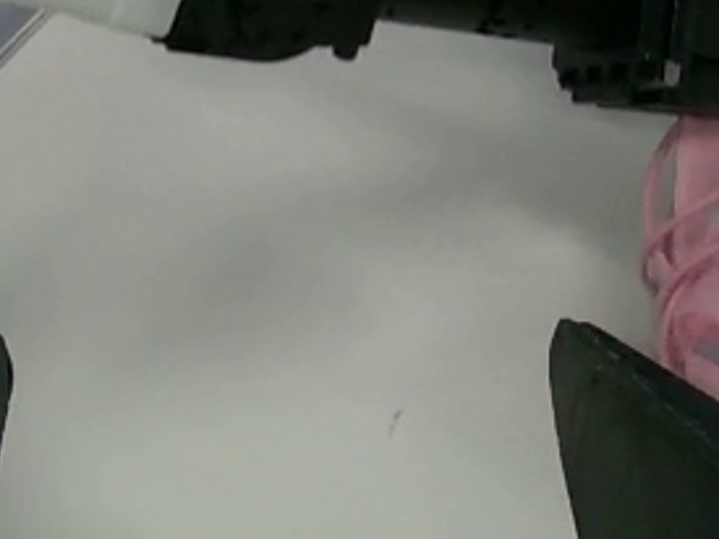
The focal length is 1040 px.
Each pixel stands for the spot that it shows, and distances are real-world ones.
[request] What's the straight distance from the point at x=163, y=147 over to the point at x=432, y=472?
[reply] about 281 mm
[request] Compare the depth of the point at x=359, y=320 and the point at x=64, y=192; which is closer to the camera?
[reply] the point at x=359, y=320
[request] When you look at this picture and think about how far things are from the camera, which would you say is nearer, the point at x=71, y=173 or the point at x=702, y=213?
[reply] the point at x=702, y=213
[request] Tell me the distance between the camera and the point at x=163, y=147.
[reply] about 638 mm
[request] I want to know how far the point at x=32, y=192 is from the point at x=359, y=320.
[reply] about 258 mm
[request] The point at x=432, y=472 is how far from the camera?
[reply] about 472 mm
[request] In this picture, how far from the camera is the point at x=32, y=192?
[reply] about 655 mm
